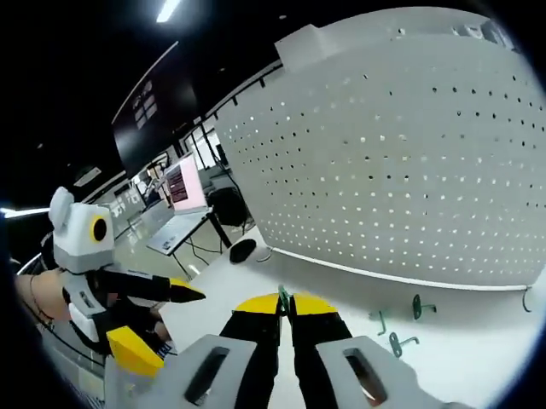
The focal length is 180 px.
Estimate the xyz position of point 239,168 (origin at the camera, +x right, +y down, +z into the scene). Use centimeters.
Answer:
(-10.4, -9.5, 39.9)

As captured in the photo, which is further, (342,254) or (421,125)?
(342,254)

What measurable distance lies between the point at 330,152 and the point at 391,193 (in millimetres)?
102

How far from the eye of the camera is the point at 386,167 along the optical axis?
0.647 ft

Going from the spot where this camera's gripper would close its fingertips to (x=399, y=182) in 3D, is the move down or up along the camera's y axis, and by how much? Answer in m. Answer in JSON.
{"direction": "up", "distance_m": 0.090}

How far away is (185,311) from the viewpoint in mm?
372

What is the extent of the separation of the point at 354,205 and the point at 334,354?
239 millimetres

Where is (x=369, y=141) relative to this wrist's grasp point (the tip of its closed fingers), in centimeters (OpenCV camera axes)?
(9.4, -13.9, 6.6)

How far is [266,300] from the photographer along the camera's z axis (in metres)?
0.090

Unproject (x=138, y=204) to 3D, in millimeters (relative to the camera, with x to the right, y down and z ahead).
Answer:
(-4247, -161, 3988)

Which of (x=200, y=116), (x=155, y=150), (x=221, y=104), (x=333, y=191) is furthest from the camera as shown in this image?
(x=221, y=104)

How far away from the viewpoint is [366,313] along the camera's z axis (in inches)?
9.65

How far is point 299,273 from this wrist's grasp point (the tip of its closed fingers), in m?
0.284

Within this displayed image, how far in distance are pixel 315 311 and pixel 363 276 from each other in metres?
0.291

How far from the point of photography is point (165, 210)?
3751 millimetres

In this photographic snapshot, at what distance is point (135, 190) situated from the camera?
3.917 metres

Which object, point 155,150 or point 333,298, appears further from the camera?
point 155,150

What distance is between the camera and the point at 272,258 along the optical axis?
0.475 metres

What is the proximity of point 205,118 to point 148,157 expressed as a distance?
0.350m

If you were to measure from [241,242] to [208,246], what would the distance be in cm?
204.8

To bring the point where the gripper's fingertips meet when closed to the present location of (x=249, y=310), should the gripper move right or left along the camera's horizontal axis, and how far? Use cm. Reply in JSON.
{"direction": "left", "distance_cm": 2.9}

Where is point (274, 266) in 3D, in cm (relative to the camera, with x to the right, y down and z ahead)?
(-2.6, 14.5, 44.5)

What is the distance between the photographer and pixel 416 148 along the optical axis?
0.158 meters

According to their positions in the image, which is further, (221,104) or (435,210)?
(221,104)

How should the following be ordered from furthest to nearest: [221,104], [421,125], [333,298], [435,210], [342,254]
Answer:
[221,104] > [342,254] > [333,298] > [435,210] > [421,125]

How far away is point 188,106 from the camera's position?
0.435 m

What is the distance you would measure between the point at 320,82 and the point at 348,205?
0.608 ft
